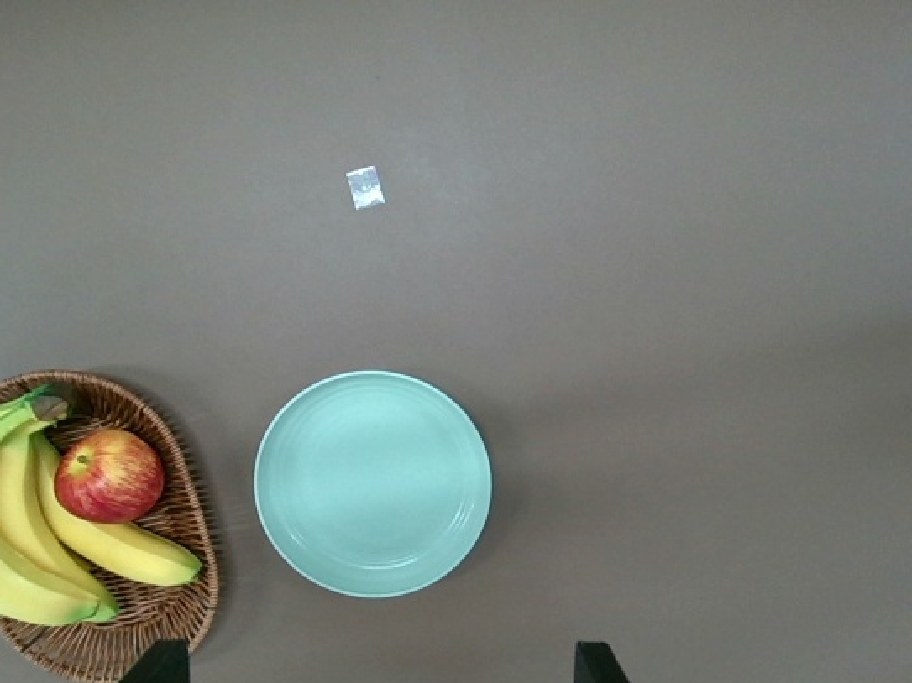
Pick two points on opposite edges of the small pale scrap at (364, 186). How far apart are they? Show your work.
Physical size ≈ 3.1 cm
Edges: (360, 168), (370, 207)
Size in pixels = sqrt((370 - 360)^2 + (207 - 168)^2) = 40 px
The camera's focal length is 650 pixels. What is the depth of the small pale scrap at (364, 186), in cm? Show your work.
Distance = focal length * physical size / size in pixels = 650 * 3.1 / 40 = 50.4 cm
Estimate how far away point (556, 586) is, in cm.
58.8
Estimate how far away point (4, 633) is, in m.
0.553
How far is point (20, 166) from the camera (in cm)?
51.6
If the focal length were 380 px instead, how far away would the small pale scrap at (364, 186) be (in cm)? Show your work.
Distance = focal length * physical size / size in pixels = 380 * 3.1 / 40 = 29.4 cm
